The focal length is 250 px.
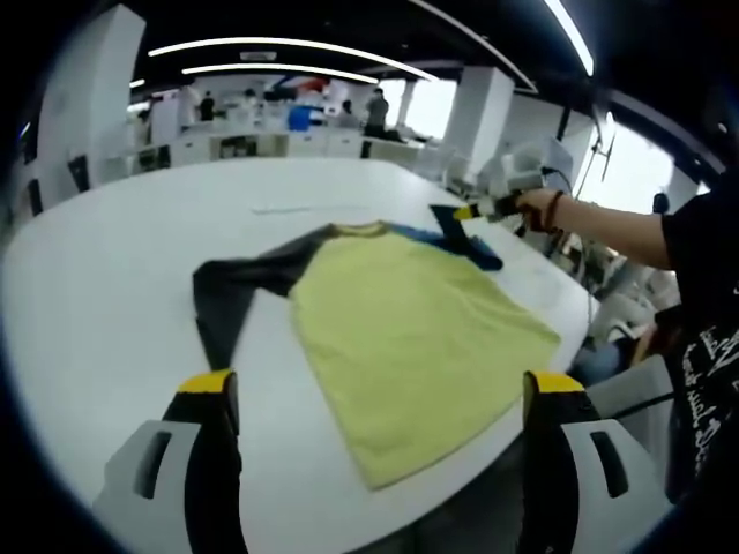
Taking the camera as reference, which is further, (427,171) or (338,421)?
(427,171)

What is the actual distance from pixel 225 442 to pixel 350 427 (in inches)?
6.49

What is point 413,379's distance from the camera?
250 mm

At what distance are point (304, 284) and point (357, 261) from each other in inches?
4.15

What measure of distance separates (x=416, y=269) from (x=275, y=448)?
34.6 cm

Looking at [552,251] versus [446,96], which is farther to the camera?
[446,96]

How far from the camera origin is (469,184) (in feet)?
11.362

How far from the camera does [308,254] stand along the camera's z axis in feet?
1.251

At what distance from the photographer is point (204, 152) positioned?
1630mm

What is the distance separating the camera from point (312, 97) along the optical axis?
4.744m

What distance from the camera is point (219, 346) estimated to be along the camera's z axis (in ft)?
0.719

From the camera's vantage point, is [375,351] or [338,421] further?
[375,351]

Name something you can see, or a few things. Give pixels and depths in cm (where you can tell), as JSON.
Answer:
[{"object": "blue sleeve", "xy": [473, 248], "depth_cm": 52.8}, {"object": "white table", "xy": [104, 254]}]

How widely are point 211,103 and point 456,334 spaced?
21.574 ft

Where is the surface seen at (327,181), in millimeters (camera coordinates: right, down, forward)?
(-166, -292, 750)

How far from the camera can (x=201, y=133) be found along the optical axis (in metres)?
1.663

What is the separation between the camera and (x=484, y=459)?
0.174 m

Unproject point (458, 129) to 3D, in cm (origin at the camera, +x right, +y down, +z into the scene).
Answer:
(152.7, -269.3, 393.5)
